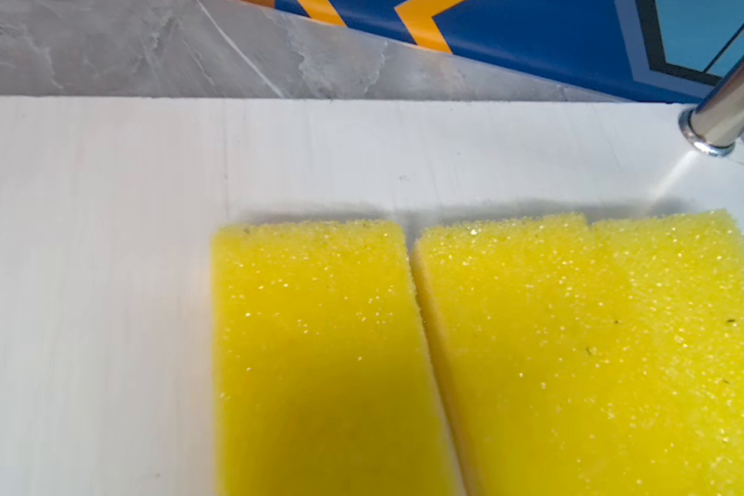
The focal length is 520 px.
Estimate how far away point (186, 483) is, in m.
0.157
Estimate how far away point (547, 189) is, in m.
0.236
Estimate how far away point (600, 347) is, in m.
0.178
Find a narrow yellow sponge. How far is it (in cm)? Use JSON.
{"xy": [337, 484], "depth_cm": 14.5}
